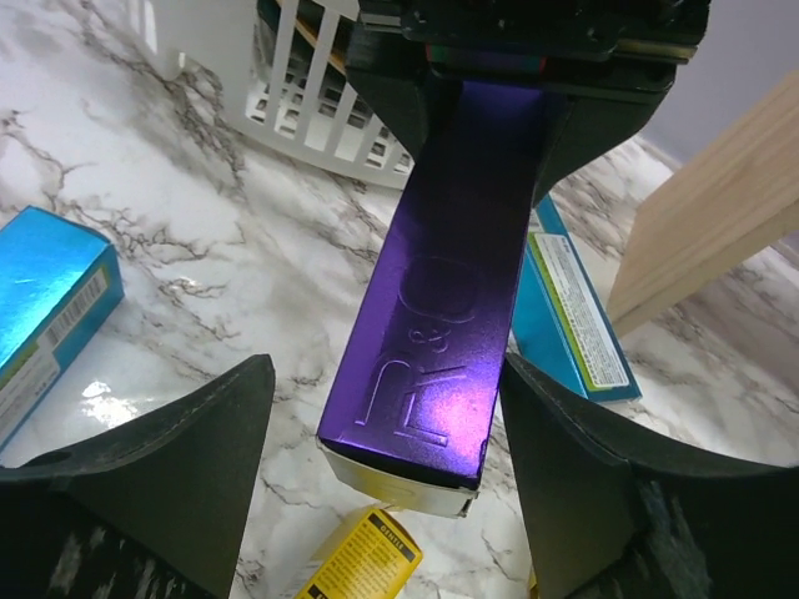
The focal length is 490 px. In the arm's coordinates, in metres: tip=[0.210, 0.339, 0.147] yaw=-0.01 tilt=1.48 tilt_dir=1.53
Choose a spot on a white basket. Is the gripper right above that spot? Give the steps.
White basket: at (212, 30)
Going straight down, the gripper lands at: (383, 367)
Offset right in the picture ~ -0.094 m
Offset up in the picture ~ 0.223 m
Picture right, in the arm's axes = (cos(yaw), sin(yaw)) = (cos(-0.01), sin(-0.01)) = (1.000, -0.010)
Picture up, in the arm's axes = (-sin(yaw), cos(yaw)) = (0.010, 1.000)
Move = offset right * picture right + offset up * picture up = -0.094 * (1.000, -0.010) + 0.223 * (0.010, 1.000) = (-0.092, 0.224) m
Target = tip + move = (0.210, 0.339) + (-0.092, 0.224) = (0.118, 0.563) m
Distance to move = sqrt((-0.092)**2 + 0.224**2) = 0.242 m
Lined up (within 0.02 m)? 0.242 >= 0.02, so no
